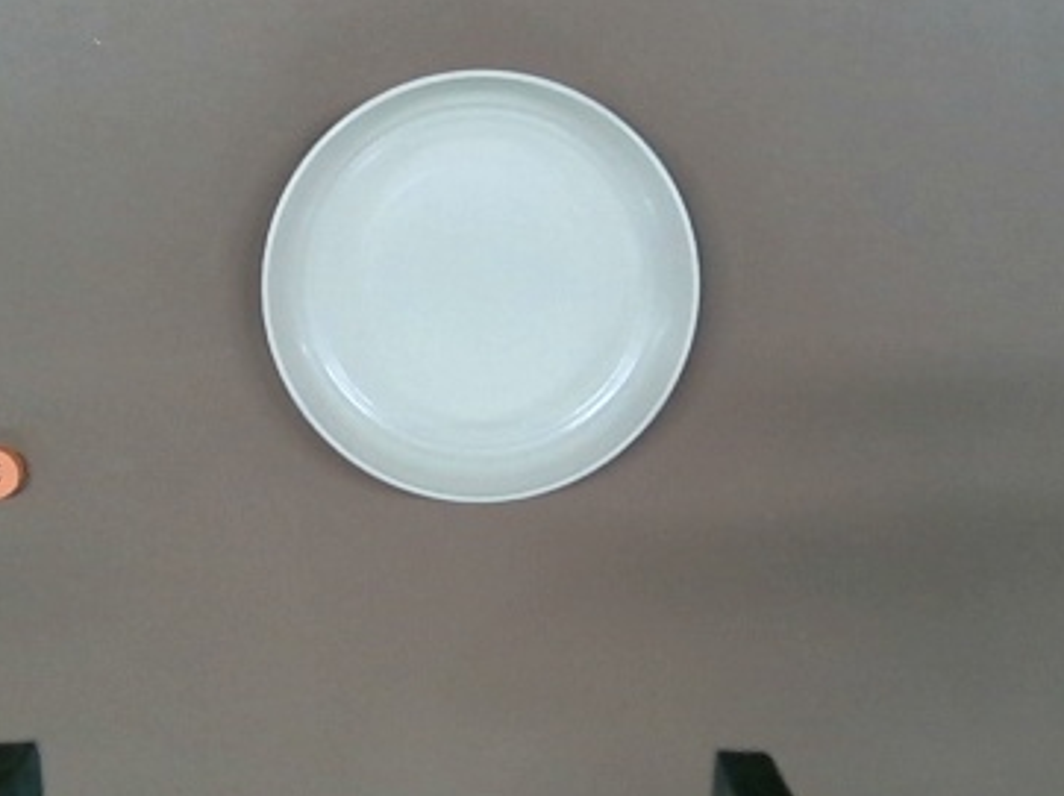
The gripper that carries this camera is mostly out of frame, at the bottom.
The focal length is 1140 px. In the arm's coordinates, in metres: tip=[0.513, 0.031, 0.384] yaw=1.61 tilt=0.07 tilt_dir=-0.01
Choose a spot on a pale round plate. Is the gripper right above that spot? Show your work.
Pale round plate: pixel (477, 283)
Where the gripper would land: (434, 340)
Gap right in the image ~ 0.020 m
Gap up in the image ~ 0.027 m
Image right, in the arm's axes = (cos(yaw), sin(yaw)) = (cos(1.61), sin(1.61)) = (-0.039, 0.999)
Image up, in the arm's axes = (-sin(yaw), cos(yaw)) = (-0.999, -0.039)
Move = gap right * image right + gap up * image up = 0.020 * (-0.039, 0.999) + 0.027 * (-0.999, -0.039) = (-0.028, 0.019) m
Target = tip + move = (0.513, 0.031) + (-0.028, 0.019) = (0.485, 0.050) m
Distance to move = sqrt((-0.028)**2 + 0.019**2) = 0.034 m
Lined up (within 0.02 m)? 0.034 >= 0.02, so no
